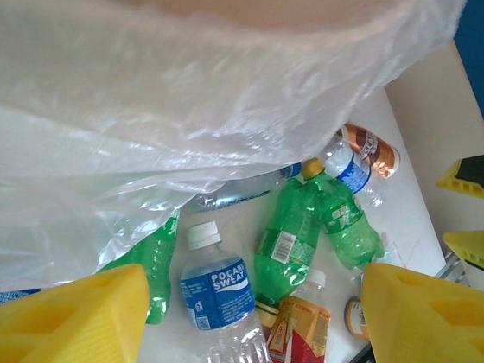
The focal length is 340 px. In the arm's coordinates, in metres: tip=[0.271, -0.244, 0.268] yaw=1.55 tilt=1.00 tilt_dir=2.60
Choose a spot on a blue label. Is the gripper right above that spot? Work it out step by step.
Blue label: at (216, 286)
Spot straight below the gripper: (72, 285)
Error right in the image ≈ 0.104 m
Error up in the image ≈ -0.002 m
Image right, in the arm's axes = (cos(yaw), sin(yaw)) = (cos(1.55), sin(1.55)) = (0.021, 1.000)
Image up, in the arm's axes = (-sin(yaw), cos(yaw)) = (-1.000, 0.021)
Move = error right · image right + error up · image up = 0.104 · (0.021, 1.000) + (-0.002) · (-1.000, 0.021) = (0.004, 0.104) m
Target = tip + move = (0.271, -0.244) + (0.004, 0.104) = (0.275, -0.140) m
Distance to move = √(0.004² + 0.104²) = 0.104 m
Lined up (within 0.02 m)? 0.104 ≥ 0.02, so no
